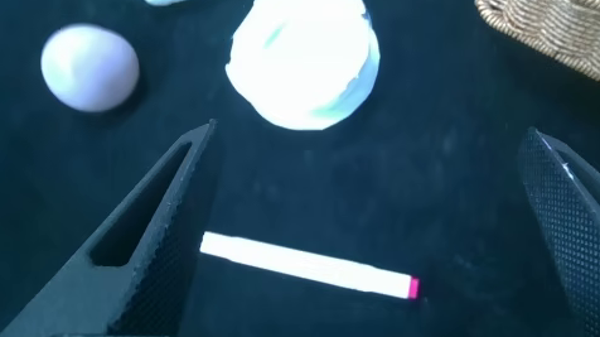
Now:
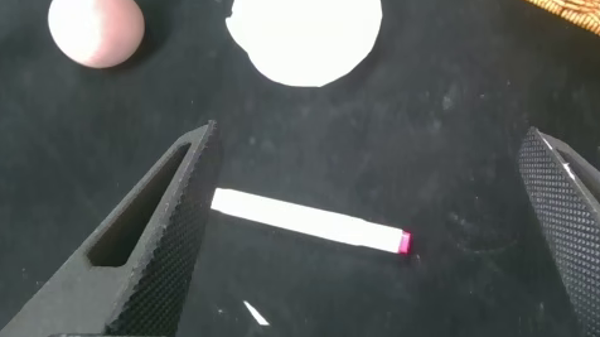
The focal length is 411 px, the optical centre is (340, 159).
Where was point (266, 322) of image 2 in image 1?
out of view
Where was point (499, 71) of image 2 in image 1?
[497, 114]
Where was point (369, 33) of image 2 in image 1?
[367, 75]
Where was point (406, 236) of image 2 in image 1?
[415, 282]
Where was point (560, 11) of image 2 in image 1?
[554, 55]
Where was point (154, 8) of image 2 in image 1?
[149, 52]
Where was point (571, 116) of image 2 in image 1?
hidden
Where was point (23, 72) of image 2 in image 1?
[13, 114]
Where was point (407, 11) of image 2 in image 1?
[405, 53]
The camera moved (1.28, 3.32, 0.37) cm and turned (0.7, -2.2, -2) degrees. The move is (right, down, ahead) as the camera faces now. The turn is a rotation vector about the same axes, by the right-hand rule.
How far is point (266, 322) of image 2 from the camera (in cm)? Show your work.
In image 1: out of view, so can't triangulate
Depth by eye ~ 25.2 cm
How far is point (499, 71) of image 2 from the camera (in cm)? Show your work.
In image 1: (497, 114)
Lens distortion: small
Corrected for the turn = (497, 114) rotated by (-0.7, 2.2, 2) degrees = (517, 124)
Parallax in y = 124 - 71 = 53 px
Pixels from centre = 124 - 159 = -35 px
Depth = (focal length * move down - pixels from centre * move ahead) / parallax = (411 * 3.32 - (-35) * 0.37) / 53 = (1364.52 - (-12.95)) / 53 = 1377.47 / 53 = 26.0 cm
